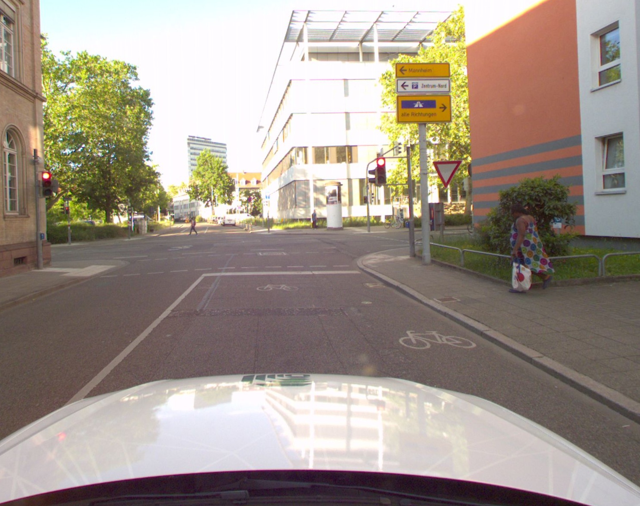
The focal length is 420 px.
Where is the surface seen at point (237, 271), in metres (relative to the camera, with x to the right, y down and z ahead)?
(-2.41, 0.49, 11.78)

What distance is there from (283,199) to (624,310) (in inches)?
2087

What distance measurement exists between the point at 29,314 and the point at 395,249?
13.4 metres

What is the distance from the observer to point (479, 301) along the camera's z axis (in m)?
7.44

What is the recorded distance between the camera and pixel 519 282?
766 cm

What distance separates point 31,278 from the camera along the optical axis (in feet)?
35.8

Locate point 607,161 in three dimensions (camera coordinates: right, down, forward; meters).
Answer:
(7.65, -2.50, 12.18)

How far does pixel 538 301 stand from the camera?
7.12m

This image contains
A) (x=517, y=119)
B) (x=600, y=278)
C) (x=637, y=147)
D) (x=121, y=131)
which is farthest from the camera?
(x=121, y=131)

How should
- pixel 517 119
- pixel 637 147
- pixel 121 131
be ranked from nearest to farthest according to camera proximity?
pixel 637 147, pixel 517 119, pixel 121 131

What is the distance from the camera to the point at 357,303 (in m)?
7.66

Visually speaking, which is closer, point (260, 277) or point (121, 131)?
point (260, 277)

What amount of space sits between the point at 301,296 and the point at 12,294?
6341mm

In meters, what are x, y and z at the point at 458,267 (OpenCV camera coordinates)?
(3.18, 0.31, 10.43)

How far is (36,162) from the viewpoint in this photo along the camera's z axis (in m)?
12.7

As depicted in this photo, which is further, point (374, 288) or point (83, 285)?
point (83, 285)

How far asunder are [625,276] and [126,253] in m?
18.4

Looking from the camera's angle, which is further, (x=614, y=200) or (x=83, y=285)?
(x=614, y=200)

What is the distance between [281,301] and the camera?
7757 millimetres

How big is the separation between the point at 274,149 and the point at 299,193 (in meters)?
20.8

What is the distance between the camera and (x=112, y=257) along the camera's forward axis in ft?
57.2

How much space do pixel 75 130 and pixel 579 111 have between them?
27.5 meters

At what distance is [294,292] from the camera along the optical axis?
8.53 metres
